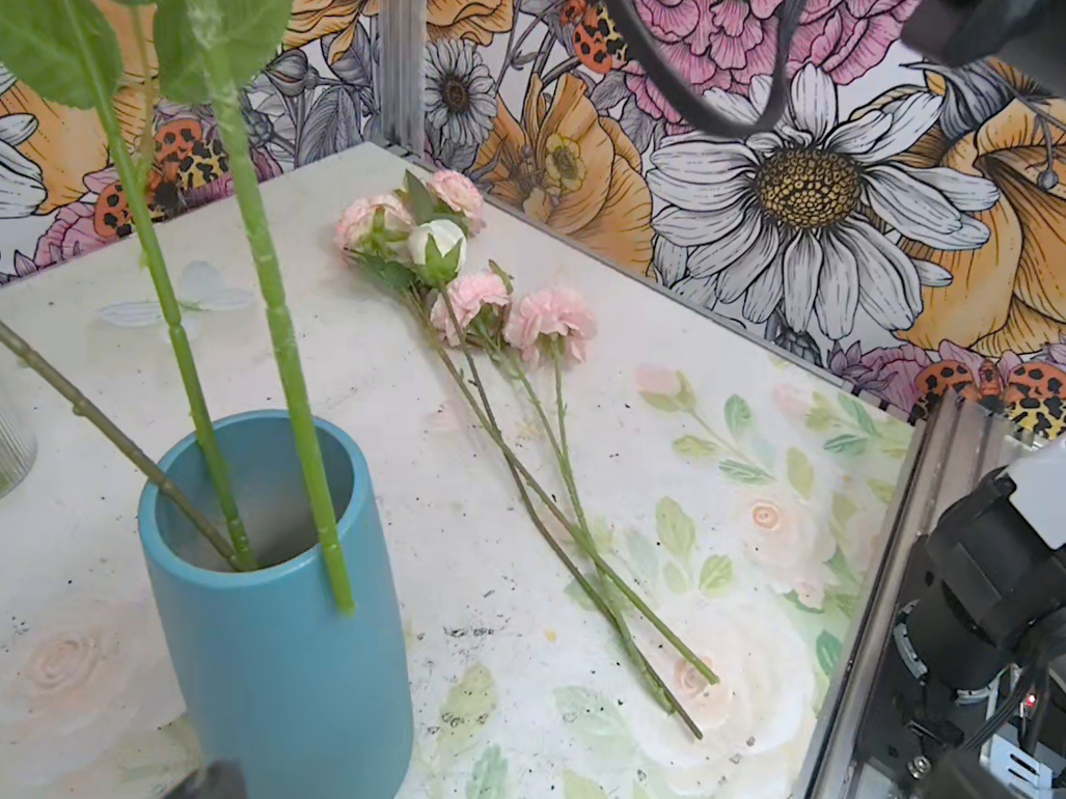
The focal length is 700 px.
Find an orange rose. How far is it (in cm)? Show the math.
Pixel: (556, 161)
Endpoints: (496, 117), (650, 199)
Span in pixels = √((650 - 496)² + (199 - 117)²) = 174 px
True span ≈ 21.9 cm
Distance = focal length · true span / span in pixels = 700 · 21.9 / 174 = 88.1 cm
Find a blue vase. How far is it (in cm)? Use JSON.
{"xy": [294, 676], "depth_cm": 24.7}
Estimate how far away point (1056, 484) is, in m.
0.38
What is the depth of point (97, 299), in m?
0.59
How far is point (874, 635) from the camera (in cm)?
49.8
